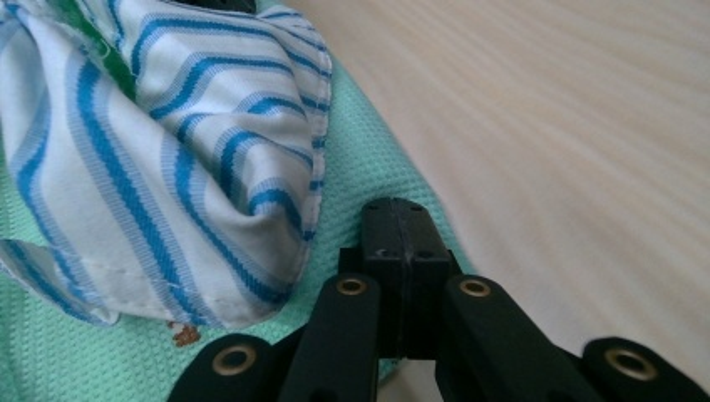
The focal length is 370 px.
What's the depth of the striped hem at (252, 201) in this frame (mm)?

87

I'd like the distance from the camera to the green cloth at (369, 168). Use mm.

101

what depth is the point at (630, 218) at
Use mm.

116

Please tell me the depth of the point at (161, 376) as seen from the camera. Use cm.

8.3

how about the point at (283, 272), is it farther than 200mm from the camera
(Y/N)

N

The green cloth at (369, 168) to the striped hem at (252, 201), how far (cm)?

3.3

